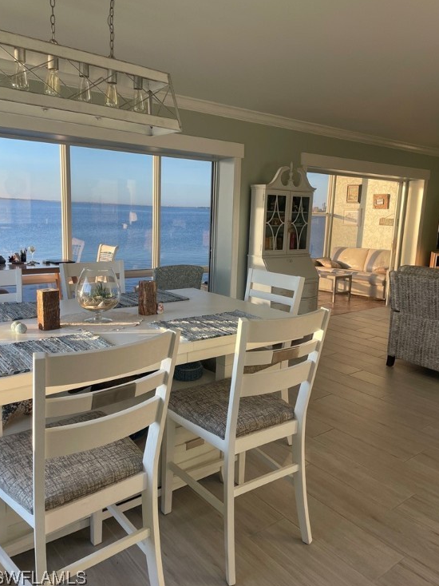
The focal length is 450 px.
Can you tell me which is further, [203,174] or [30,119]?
[203,174]

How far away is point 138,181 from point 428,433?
3656mm

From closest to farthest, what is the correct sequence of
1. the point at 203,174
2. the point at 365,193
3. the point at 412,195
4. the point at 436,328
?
1. the point at 436,328
2. the point at 203,174
3. the point at 412,195
4. the point at 365,193

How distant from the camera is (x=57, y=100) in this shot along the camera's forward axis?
177 centimetres

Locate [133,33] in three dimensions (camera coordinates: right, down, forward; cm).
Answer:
(-52, -159, 274)

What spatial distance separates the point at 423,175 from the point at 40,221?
5.68 meters

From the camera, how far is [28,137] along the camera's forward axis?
12.5 ft

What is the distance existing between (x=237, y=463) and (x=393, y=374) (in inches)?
86.4

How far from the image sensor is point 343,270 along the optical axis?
7.90 meters

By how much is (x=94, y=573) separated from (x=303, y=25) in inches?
113

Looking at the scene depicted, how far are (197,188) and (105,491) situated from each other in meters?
4.09

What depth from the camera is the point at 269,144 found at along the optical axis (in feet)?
16.6

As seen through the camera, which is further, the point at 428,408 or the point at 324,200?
the point at 324,200

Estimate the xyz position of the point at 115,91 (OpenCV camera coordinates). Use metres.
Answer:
(-0.48, -0.93, 2.07)

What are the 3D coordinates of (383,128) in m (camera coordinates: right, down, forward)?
(2.01, -2.01, 5.51)

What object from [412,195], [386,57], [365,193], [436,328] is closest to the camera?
[386,57]

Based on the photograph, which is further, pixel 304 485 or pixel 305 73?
pixel 305 73

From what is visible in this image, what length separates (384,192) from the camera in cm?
864

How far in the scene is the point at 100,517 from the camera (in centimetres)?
182

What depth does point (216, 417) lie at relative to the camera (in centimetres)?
181

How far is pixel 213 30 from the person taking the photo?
8.72ft

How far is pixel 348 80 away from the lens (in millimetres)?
3569

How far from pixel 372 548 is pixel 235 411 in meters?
0.87
